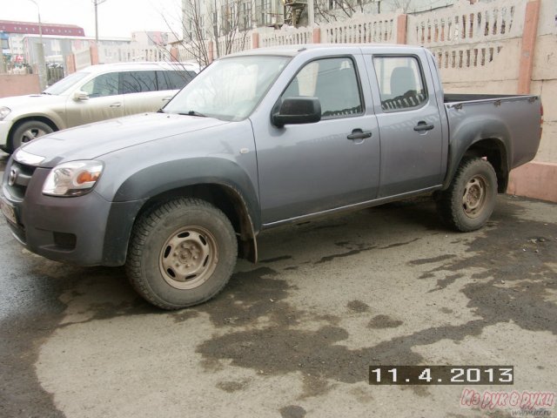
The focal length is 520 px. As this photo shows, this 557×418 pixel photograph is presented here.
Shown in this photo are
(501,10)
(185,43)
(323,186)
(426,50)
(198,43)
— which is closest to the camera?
(323,186)

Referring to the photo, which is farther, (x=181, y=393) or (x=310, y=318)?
(x=310, y=318)

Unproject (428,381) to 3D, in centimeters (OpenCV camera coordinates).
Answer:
(84, 97, 291)

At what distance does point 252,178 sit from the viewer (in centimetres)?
388

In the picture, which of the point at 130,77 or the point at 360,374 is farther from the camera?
the point at 130,77

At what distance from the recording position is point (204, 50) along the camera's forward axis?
9.38m

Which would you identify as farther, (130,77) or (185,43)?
(185,43)

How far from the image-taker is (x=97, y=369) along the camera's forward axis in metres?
3.04

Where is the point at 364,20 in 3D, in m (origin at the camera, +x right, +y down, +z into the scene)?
(1.47, -3.22, 8.91)

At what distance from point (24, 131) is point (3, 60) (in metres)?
18.3

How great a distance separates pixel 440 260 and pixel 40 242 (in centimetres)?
336

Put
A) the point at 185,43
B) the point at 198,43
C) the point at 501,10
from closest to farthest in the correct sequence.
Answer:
the point at 501,10
the point at 198,43
the point at 185,43

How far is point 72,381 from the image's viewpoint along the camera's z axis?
292 centimetres

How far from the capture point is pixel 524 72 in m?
6.93

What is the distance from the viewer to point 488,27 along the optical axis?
7.24 m

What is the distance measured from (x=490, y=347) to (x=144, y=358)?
7.03ft

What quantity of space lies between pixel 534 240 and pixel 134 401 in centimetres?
434

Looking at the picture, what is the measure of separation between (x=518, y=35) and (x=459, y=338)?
5.20m

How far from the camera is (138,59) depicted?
17.0 meters

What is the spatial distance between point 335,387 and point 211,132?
1946 mm

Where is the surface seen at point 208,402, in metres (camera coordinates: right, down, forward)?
(-0.37, 1.01, 2.72)

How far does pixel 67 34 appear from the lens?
70.8 metres

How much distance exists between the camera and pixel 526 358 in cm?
315
